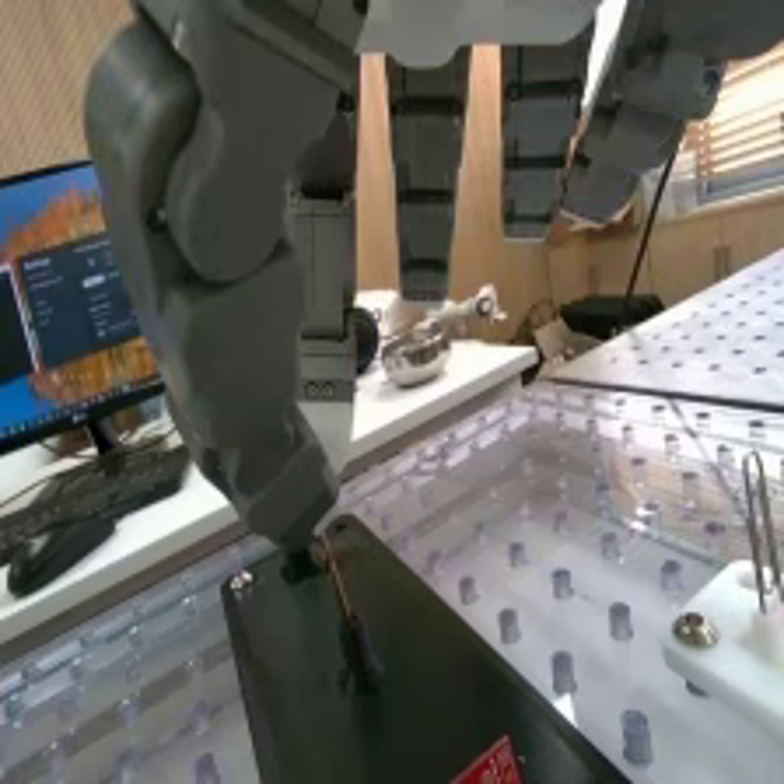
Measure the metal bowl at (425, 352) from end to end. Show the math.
Real size ≈ 10.9 cm
Edge pixels: (386, 372), (449, 340)
Apparent size = √((449 - 386)² + (372 - 340)²) = 71 px
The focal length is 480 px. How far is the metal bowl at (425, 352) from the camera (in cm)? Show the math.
Depth = focal length × real size / apparent size = 480 × 10.9 / 71 = 73.7 cm
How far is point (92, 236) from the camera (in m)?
0.81
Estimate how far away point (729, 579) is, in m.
0.14
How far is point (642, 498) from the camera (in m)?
0.20
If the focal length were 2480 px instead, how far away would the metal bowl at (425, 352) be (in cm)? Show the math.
Depth = focal length × real size / apparent size = 2480 × 10.9 / 71 = 380.7 cm
